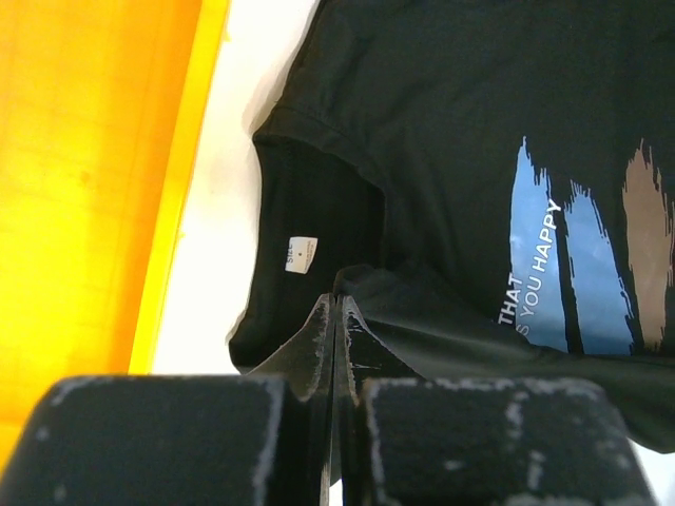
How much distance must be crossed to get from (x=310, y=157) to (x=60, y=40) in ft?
0.521

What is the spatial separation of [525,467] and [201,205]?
10.57 inches

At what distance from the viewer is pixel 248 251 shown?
28.4 centimetres

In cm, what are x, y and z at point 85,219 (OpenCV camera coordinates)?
(-16.4, -2.4, 26.3)

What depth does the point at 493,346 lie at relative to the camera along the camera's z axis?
0.986 feet

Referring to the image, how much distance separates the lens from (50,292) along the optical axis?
0.888 ft

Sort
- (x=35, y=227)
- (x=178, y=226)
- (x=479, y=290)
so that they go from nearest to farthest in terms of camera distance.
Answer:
(x=178, y=226) < (x=35, y=227) < (x=479, y=290)

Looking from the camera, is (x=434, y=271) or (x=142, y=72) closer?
(x=142, y=72)

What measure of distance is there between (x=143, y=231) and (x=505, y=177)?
0.829 ft

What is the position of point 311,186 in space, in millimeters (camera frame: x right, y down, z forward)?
(-20, -47, 276)

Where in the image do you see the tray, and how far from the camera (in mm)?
[84, 158], 254 mm

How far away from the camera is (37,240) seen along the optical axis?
0.262m

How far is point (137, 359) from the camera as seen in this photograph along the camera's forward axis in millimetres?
227

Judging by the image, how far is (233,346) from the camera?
294 millimetres

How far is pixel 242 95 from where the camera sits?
0.259 m

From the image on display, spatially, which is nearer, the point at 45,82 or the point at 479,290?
the point at 45,82

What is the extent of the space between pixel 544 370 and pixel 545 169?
0.506ft

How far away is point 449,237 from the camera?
298 mm
